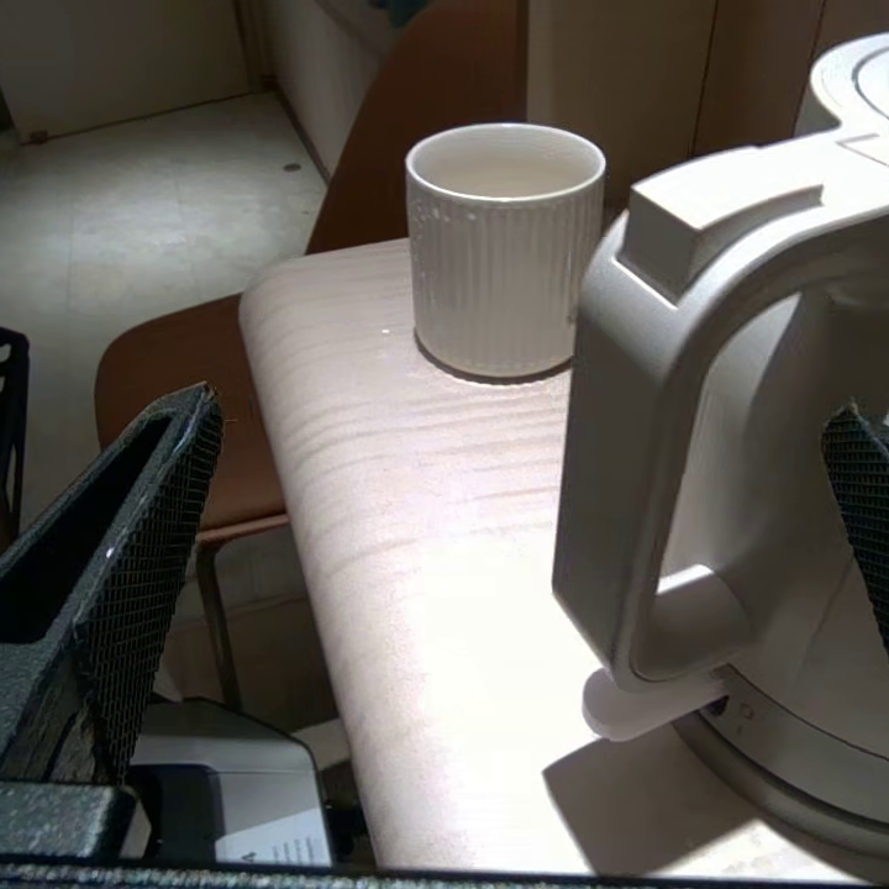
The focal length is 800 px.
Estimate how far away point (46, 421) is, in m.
1.783
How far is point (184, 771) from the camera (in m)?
0.805
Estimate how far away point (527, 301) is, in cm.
39.4
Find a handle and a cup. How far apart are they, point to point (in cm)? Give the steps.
Handle: at (637, 469), depth ≈ 15.2 cm
Cup: at (505, 248), depth ≈ 37.5 cm
Gap in the image plane ≈ 9.8 cm
Depth gap = 37.5 − 15.2 = 22.3 cm
Total distance = √(gap in the image plane² + depth gap²) = √(9.8² + 22.3²) = 24.4 cm
